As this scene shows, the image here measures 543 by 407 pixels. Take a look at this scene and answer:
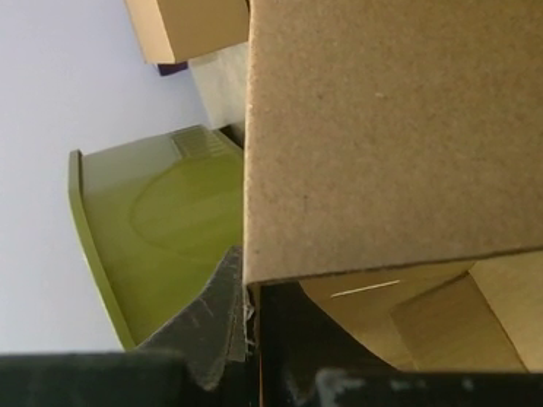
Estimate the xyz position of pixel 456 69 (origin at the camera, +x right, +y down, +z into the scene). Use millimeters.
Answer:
(31, -22, 95)

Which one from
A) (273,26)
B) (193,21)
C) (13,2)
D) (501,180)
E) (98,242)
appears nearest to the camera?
(501,180)

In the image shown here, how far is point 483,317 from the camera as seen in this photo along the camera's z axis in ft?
0.771

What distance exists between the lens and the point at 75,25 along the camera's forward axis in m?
0.759

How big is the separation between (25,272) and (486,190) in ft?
2.433

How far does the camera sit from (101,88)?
2.504ft

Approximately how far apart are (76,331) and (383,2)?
0.728 metres

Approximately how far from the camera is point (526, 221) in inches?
3.32

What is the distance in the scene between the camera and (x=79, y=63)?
0.758 m

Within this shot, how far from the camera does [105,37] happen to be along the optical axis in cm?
76.7

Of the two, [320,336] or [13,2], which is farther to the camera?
[13,2]

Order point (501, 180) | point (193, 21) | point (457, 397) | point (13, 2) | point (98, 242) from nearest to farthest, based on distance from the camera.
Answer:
1. point (457, 397)
2. point (501, 180)
3. point (193, 21)
4. point (98, 242)
5. point (13, 2)

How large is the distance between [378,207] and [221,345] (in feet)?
0.105

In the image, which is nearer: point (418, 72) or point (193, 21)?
point (418, 72)

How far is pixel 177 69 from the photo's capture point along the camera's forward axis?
74.9 centimetres

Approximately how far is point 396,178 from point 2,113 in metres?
0.750

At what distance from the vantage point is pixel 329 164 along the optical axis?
0.313 feet

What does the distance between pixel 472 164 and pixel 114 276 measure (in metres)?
0.373

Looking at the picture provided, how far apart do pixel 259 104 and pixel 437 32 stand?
0.110ft

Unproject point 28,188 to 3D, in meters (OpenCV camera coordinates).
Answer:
(-0.316, -0.019, 0.739)

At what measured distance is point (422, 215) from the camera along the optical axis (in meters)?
0.088

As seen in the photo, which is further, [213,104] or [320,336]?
[213,104]

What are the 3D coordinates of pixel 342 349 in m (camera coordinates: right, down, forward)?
(0.010, 0.021, 0.084)
